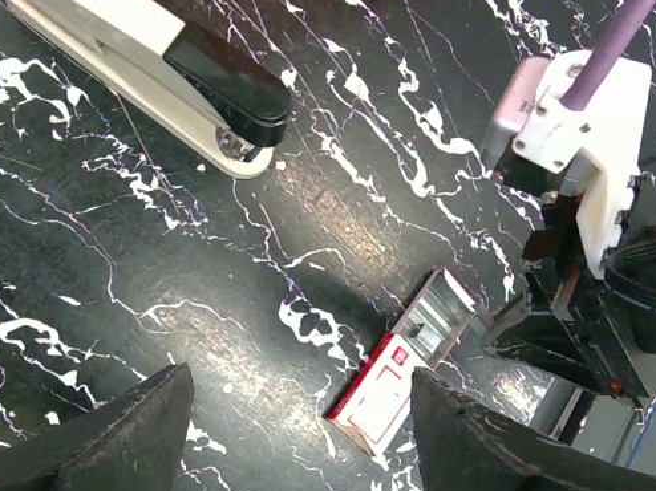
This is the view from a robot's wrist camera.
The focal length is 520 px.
What distance is the stapler seen at (x=201, y=88) from the robot's fingertips in centimetres?
Answer: approximately 16.4 centimeters
